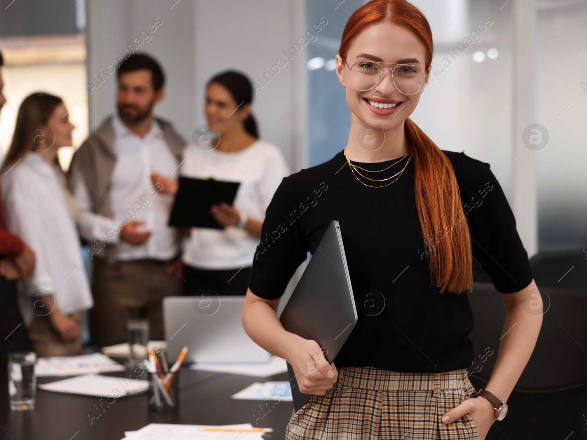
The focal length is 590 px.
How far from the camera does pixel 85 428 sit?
149 cm

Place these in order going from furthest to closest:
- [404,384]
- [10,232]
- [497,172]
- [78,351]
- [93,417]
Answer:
[497,172], [10,232], [78,351], [93,417], [404,384]

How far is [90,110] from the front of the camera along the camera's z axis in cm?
442

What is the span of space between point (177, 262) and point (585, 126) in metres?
2.64

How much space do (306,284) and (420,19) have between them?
19.5 inches

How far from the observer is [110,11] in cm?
439

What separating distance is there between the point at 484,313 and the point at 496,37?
107 inches

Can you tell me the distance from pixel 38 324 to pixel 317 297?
259cm

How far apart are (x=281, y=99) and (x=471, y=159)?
341cm

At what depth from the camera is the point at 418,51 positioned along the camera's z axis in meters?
0.99

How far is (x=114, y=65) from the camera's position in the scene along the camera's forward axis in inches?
171

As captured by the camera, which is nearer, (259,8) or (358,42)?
(358,42)

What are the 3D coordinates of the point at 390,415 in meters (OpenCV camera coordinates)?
(0.16, 0.32, 0.98)

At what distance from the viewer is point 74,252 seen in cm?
319

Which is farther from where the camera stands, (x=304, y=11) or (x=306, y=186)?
(x=304, y=11)

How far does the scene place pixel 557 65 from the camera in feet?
12.1

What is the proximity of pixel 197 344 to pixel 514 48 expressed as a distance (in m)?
2.81

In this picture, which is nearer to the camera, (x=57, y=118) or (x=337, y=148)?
(x=57, y=118)

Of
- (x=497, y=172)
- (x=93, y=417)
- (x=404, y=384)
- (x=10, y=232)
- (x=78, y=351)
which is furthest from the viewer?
(x=497, y=172)

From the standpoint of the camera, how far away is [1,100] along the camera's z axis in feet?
10.1

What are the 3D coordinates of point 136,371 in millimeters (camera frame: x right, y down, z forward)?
(-549, 529, 2068)

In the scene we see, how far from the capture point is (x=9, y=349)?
2699mm

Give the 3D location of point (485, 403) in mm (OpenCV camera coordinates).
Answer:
(335, 320, 1035)
